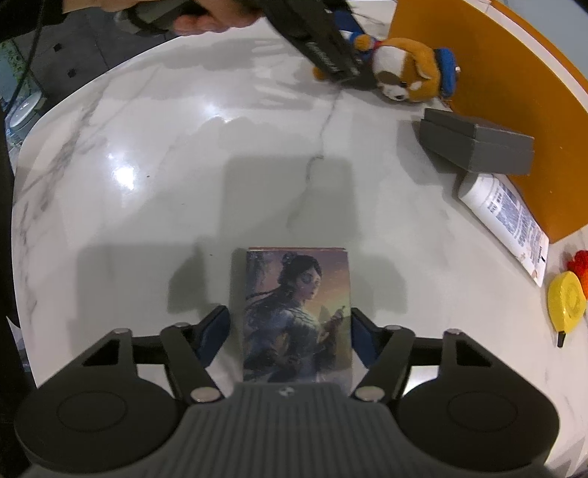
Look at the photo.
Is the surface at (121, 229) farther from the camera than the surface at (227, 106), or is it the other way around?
The surface at (227, 106) is more distant.
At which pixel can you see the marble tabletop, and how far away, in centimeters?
(181, 152), 21 cm
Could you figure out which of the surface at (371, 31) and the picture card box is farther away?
The surface at (371, 31) is farther.
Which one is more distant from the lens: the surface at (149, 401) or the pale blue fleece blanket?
I can't see the pale blue fleece blanket here.
